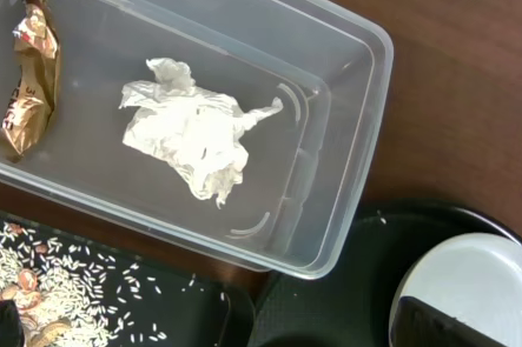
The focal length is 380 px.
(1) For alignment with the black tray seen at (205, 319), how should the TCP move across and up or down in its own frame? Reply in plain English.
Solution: The in-plane displacement from the gripper axis to the black tray seen at (205, 319) amounts to 0.4 centimeters left and 17.5 centimeters down.
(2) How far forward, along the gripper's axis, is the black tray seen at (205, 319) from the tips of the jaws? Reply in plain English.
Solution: In the gripper's forward direction, the gap from the tips to the black tray seen at (205, 319) measures 17.2 centimeters.
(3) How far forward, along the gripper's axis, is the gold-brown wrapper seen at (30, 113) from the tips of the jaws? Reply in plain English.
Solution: In the gripper's forward direction, the gap from the tips to the gold-brown wrapper seen at (30, 113) measures 21.3 centimeters.
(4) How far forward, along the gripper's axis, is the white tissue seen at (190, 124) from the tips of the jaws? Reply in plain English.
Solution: In the gripper's forward direction, the gap from the tips to the white tissue seen at (190, 124) measures 21.7 centimeters.
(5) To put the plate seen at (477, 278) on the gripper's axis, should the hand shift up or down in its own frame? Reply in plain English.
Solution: In the end effector's frame, the vertical direction toward the plate seen at (477, 278) is down.
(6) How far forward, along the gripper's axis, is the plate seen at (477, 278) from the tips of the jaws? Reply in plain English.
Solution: In the gripper's forward direction, the gap from the tips to the plate seen at (477, 278) measures 22.4 centimeters.
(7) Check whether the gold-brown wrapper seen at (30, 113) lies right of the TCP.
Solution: nope
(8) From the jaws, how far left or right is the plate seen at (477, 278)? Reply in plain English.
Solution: The side offset from the fingertips to the plate seen at (477, 278) works out to 26.3 centimeters right.
